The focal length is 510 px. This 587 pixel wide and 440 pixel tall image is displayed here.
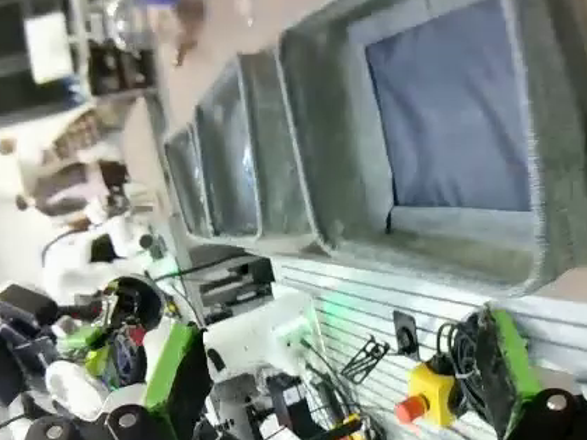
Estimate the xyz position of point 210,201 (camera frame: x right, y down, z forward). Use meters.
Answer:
(-0.133, -0.030, 0.812)

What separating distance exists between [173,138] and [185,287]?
61.73 inches

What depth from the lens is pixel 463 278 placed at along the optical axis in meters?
0.325

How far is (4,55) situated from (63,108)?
0.956 meters

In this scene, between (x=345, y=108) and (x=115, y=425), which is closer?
(x=115, y=425)

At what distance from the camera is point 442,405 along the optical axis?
2.233 ft

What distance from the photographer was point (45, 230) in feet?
17.357

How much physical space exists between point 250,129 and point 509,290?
34.6cm

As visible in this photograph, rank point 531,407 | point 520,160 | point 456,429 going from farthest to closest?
point 456,429, point 520,160, point 531,407

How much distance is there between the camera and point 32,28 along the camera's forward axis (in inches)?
184.87

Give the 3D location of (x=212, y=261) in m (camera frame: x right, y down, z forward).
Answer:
(-0.445, 0.225, 2.756)

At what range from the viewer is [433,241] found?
453 millimetres

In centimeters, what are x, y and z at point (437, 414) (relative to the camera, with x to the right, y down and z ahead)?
(20.7, 28.4, 68.6)

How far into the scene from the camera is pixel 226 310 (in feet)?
8.951

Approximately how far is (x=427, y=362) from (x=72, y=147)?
496.1 cm

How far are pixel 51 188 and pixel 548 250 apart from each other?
209.63 inches

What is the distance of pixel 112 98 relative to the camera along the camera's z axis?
5.206 metres

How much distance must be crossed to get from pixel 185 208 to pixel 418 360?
61.7cm

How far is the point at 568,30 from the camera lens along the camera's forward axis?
0.261 metres

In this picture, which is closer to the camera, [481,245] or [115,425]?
[115,425]

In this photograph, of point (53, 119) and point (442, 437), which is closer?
point (442, 437)

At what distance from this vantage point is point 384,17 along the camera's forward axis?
0.429 meters

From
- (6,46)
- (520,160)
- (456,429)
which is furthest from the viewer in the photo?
(6,46)
